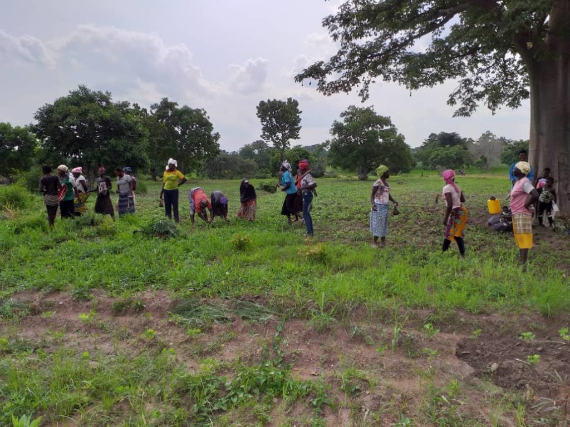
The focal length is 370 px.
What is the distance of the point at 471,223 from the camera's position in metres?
8.69

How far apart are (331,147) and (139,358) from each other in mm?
31995

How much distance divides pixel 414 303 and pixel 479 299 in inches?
29.0

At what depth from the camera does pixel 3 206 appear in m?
10.5

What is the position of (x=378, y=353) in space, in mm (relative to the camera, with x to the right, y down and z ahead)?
(799, 1193, 3117)

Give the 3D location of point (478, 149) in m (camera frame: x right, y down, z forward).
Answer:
(27.44, -9.12, 51.88)

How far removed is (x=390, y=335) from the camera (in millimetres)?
3352

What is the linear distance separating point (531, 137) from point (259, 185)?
16886 mm

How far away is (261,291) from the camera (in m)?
4.36

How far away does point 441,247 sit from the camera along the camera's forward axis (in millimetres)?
6559

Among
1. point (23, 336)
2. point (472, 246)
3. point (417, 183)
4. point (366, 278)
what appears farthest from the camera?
point (417, 183)

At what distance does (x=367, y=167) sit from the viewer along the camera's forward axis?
33625 millimetres

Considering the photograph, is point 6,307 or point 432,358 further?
point 6,307

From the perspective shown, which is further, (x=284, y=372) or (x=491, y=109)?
(x=491, y=109)

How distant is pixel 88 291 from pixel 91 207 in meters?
9.22

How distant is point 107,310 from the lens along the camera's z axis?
3.99 meters

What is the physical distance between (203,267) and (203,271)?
0.24m

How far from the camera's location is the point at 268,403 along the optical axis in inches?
98.4

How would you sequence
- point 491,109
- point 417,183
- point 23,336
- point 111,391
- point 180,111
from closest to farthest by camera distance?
1. point 111,391
2. point 23,336
3. point 491,109
4. point 417,183
5. point 180,111

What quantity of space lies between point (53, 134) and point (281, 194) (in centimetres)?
1413

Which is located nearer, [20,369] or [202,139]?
[20,369]

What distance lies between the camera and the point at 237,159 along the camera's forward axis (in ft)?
149

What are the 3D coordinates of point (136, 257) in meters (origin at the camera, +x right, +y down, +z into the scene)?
(-2.27, 0.68, 5.59)
